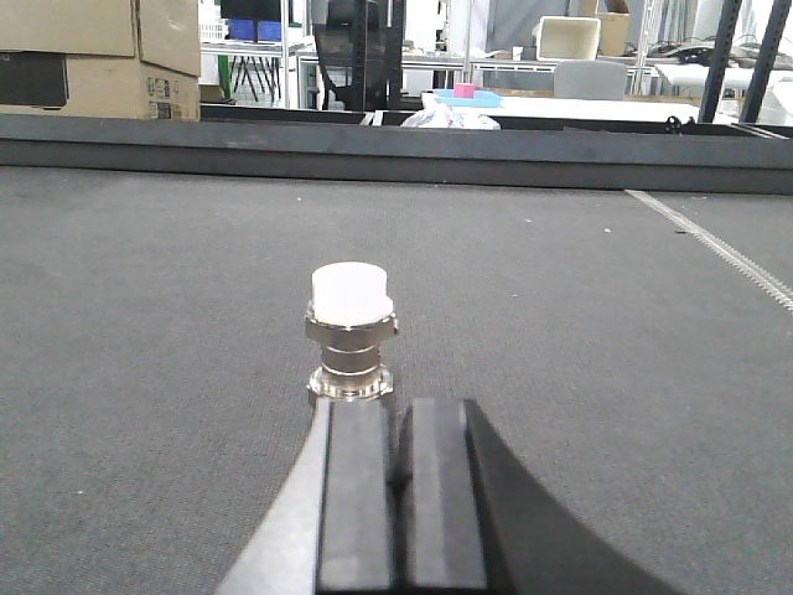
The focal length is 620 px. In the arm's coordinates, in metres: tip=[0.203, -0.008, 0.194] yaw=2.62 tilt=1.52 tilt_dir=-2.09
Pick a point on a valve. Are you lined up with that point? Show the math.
Valve: pixel (353, 332)
Going straight down, the gripper lands at: (395, 433)
Offset right in the picture ≈ -0.020 m
Offset up in the picture ≈ 0.193 m
Picture right, in the arm's axes = (cos(yaw), sin(yaw)) = (cos(2.62), sin(2.62)) = (-0.867, 0.498)
Picture up, in the arm's axes = (-sin(yaw), cos(yaw)) = (-0.498, -0.867)
Move = offset right · picture right + offset up · picture up = -0.020 · (-0.867, 0.498) + 0.193 · (-0.498, -0.867) = (-0.079, -0.177) m
New position = tip + move = (0.203, -0.008) + (-0.079, -0.177) = (0.124, -0.185) m
Distance to move = √((-0.079)² + (-0.177)²) = 0.194 m
Lined up (within 0.02 m)? 0.194 ≥ 0.02, so no
